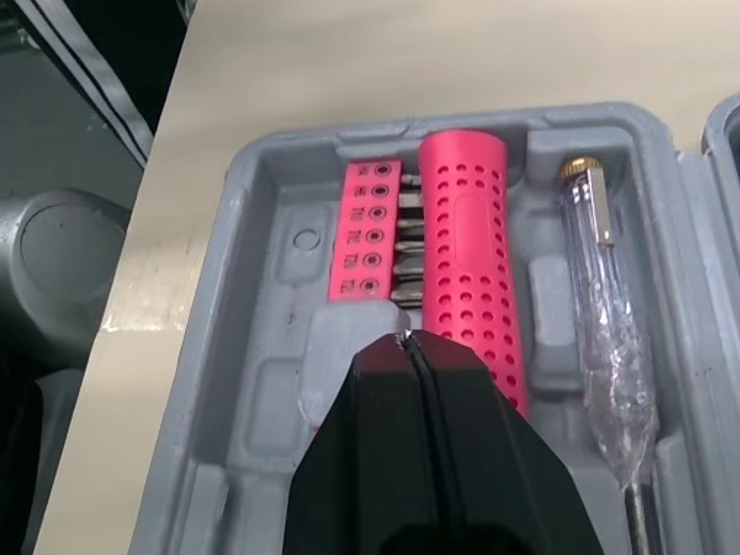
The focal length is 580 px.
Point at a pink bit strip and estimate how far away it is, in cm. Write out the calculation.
Location: (373, 229)
Opposite edges: (337, 227), (398, 232)
Size in the image = sqrt((398 - 337)^2 + (232 - 227)^2) = 61 px
Actual size ≈ 1.7 cm
Distance = focal length * actual size / size in the image = 580 * 1.7 / 61 = 16.2 cm
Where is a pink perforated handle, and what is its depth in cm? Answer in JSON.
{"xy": [469, 287], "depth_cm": 13.7}
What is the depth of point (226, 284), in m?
0.15
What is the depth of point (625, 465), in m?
0.12
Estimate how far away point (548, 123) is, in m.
0.16
